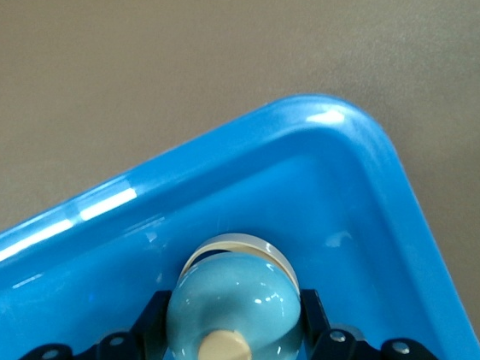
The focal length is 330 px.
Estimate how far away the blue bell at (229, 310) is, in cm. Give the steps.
Physical size ≈ 5.2 cm
Edges: (167, 310), (301, 310)
Size in the image = 301 − 167 = 134 px
Depth = focal length × physical size ÷ size in the image = 330 × 5.2 ÷ 134 = 12.8 cm
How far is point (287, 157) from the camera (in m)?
0.15
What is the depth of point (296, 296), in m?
0.13
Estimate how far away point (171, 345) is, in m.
0.13
